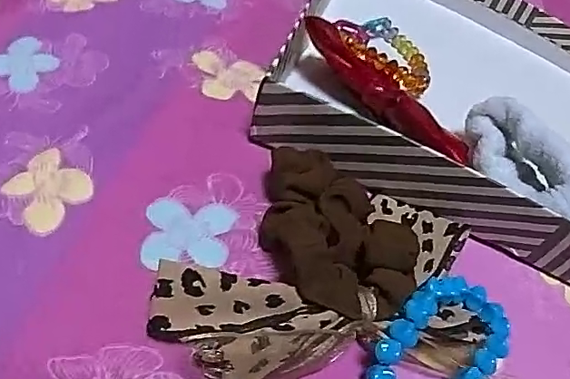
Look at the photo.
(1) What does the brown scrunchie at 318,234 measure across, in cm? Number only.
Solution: 7.1
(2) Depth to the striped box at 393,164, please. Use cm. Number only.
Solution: 23.6
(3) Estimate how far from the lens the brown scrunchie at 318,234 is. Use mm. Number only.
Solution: 204
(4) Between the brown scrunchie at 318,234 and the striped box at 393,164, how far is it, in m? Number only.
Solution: 0.059
